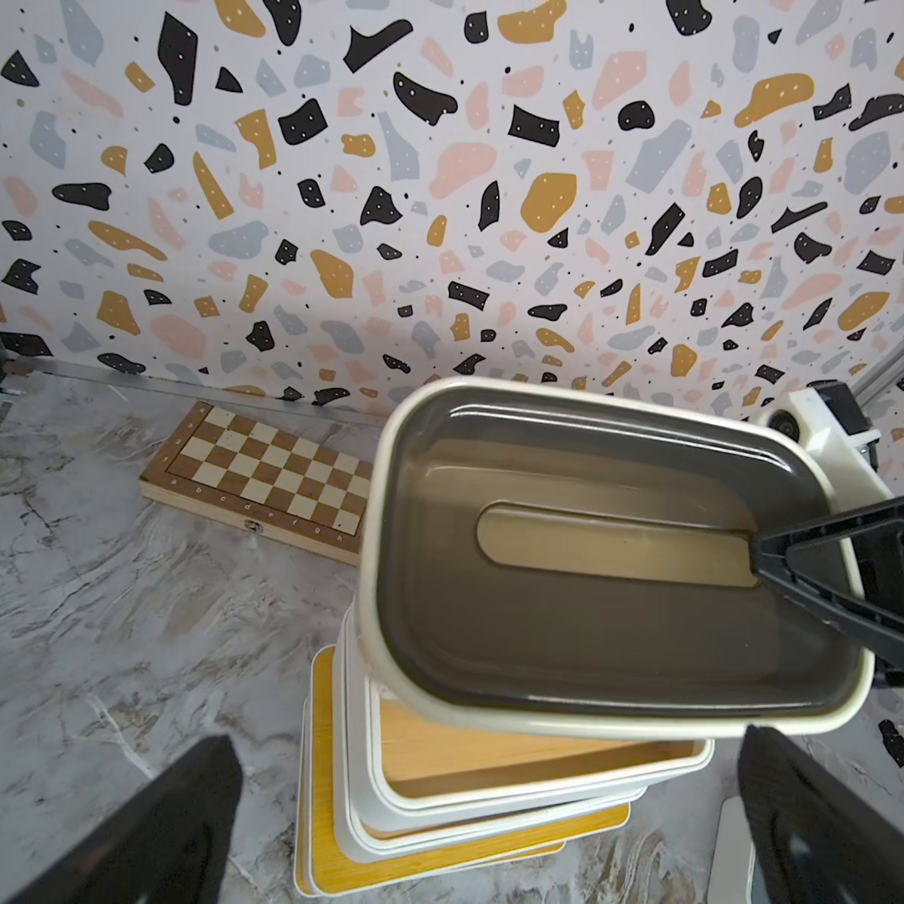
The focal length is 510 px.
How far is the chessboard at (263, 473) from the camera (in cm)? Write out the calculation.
Real size ≈ 12.2 cm
Opposite edges: (246, 529), (278, 430)
Size in the image = √((278 - 246)² + (529 - 430)²) = 104 px
Distance = focal length × real size / size in the image = 510 × 12.2 / 104 = 59.8 cm
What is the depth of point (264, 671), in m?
0.487
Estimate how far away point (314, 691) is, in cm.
32.0
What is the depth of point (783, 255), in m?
0.642
